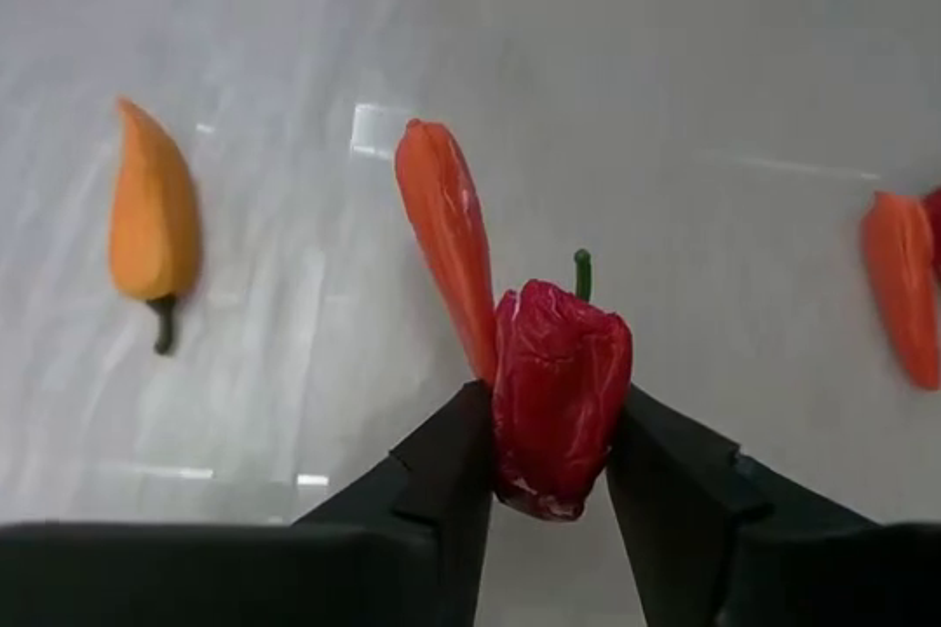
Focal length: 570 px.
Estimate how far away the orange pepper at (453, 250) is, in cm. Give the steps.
Actual span ≈ 1.2 cm
Edges: (425, 260), (486, 240)
Span in the image = √((486 - 425)² + (260 - 240)²) = 64 px
Depth = focal length × actual span / span in the image = 570 × 1.2 / 64 = 10.7 cm
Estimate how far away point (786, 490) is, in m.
0.07
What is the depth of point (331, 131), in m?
0.15
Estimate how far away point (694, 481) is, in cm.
6.8
